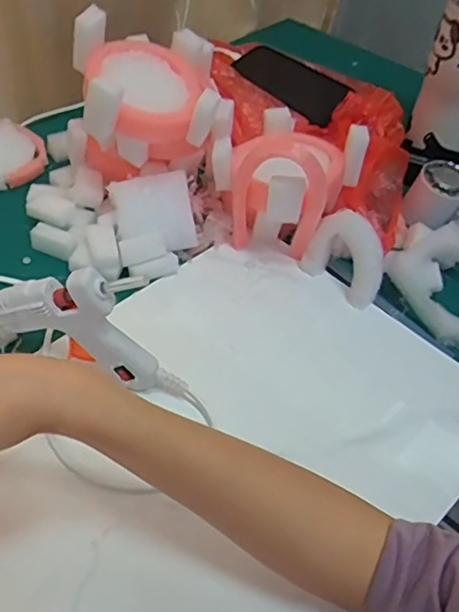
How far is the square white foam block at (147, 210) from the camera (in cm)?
54.4
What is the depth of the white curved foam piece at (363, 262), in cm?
52.0
